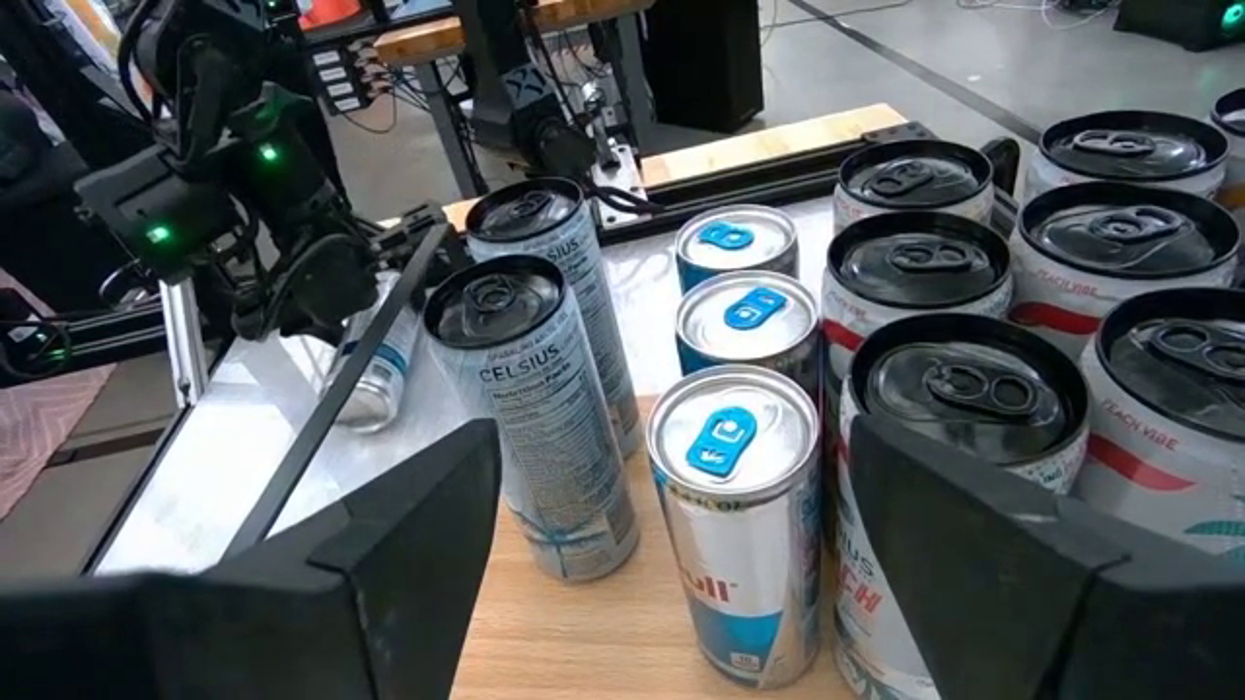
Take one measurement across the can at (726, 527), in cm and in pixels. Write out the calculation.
Real span ≈ 4.8 cm
Opposite edges: (668, 529), (818, 524)
Span in pixels = √((818 - 668)² + (529 - 524)²) = 150 px
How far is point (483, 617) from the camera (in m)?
0.31
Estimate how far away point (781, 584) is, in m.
0.21
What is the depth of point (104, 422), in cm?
204.0
